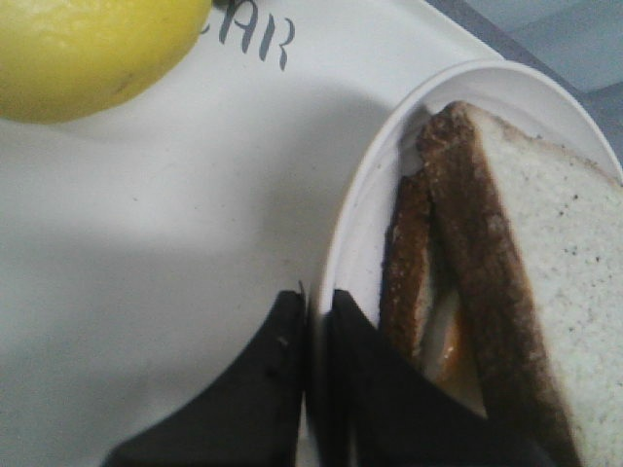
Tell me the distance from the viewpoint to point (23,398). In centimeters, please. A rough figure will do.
14 cm.
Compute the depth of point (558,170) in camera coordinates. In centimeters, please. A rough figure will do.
Estimated at 18 cm.
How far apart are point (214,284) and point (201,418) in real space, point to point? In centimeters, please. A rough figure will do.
Roughly 12 cm.
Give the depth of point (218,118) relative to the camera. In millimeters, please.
204 mm.
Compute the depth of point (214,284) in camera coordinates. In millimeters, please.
I'd say 186 mm.
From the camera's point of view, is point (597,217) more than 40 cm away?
no
